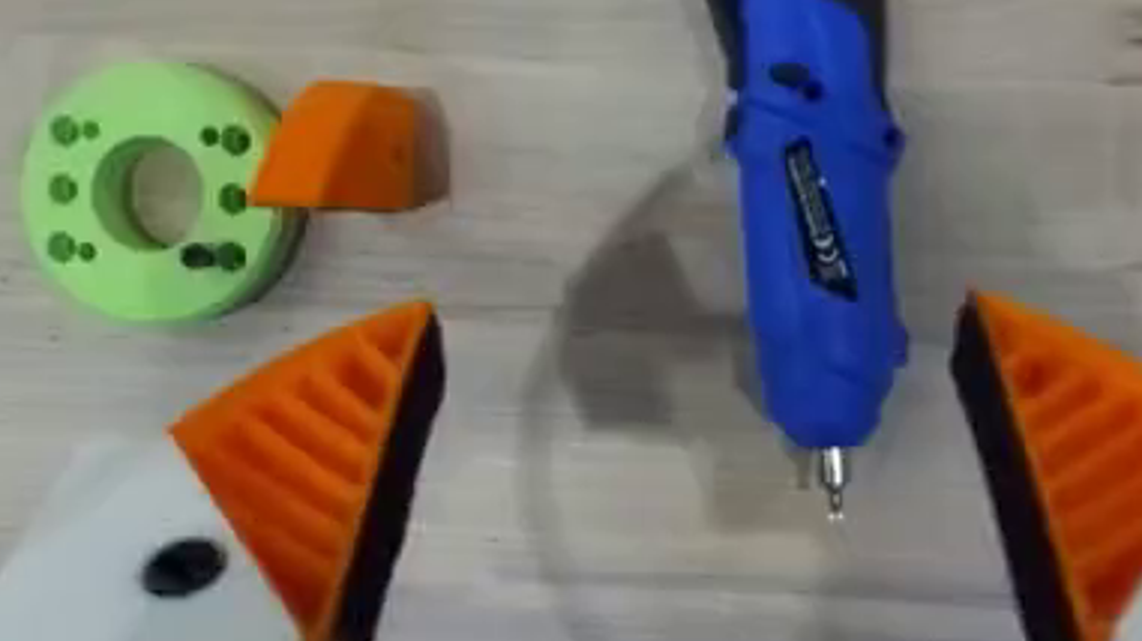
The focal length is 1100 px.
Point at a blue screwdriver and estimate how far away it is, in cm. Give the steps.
Position in the image: (795, 4)
Opposite edges: (737, 165), (901, 144)
Size in pixels = sqrt((901 - 737)^2 + (165 - 144)^2) = 165 px
Actual size: about 5.3 cm
Distance = focal length * actual size / size in pixels = 1100 * 5.3 / 165 = 35.3 cm
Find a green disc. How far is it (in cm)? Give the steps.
Position in the image: (148, 106)
Opposite edges: (160, 64), (160, 321)
Size in pixels = 321 - 64 = 257 px
Actual size: about 8.5 cm
Distance = focal length * actual size / size in pixels = 1100 * 8.5 / 257 = 36.4 cm
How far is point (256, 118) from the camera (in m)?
0.36
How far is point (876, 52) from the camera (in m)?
0.34
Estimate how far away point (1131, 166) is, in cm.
36.9
